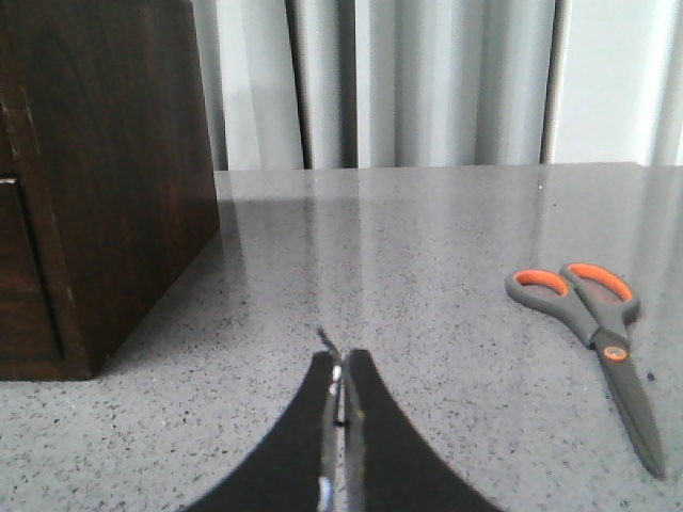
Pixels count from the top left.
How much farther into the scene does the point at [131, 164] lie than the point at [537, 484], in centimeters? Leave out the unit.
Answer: 11.2
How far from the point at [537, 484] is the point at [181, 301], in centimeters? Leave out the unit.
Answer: 25.6
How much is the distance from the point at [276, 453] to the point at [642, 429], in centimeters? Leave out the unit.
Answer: 21.6
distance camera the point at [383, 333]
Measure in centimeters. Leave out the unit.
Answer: 32.2
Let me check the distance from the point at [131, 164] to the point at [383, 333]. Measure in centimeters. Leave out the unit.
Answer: 18.6
